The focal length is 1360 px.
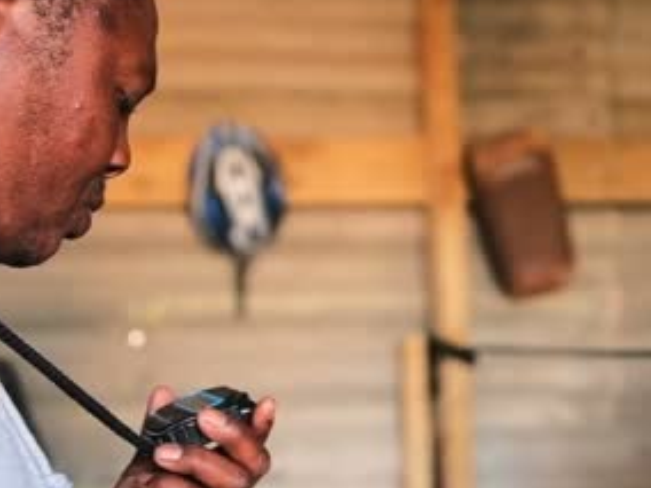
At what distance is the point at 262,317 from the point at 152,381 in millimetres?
445

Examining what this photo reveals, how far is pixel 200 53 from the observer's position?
4.77 m

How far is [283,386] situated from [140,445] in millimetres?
3498

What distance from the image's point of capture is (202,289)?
4.75 meters

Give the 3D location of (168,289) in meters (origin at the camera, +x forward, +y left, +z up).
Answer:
(4.74, 0.55, -0.16)

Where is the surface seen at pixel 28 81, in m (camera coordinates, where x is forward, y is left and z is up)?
(1.12, 0.24, 0.13)

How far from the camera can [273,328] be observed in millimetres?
4804

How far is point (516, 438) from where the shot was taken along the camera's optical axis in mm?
4988

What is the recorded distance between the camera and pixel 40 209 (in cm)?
117

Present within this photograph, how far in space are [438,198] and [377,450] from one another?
3.05 feet

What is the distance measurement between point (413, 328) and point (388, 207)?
1.47 ft

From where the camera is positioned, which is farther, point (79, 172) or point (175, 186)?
point (175, 186)

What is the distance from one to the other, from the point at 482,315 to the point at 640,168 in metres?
0.79

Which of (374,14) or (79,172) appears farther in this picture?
(374,14)

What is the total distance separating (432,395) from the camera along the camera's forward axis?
4844mm

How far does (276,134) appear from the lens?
15.7 feet

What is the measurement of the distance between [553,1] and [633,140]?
615 mm

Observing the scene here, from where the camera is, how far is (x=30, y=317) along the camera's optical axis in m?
4.63

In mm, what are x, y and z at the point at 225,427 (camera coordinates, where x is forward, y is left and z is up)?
(1264, 93, -171)

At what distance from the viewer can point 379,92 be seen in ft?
16.1
